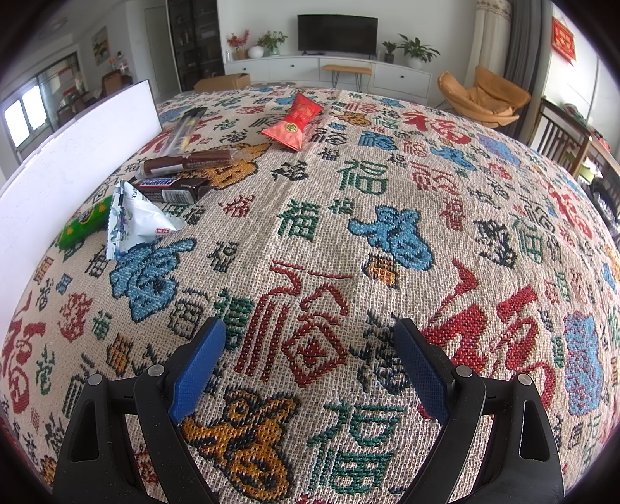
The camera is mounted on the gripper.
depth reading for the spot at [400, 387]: 9.5 cm
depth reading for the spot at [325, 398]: 9.4 cm
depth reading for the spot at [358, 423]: 8.5 cm
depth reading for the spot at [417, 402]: 8.9 cm
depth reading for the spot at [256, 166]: 20.8 cm
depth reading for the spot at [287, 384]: 9.8 cm
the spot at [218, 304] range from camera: 12.4 cm
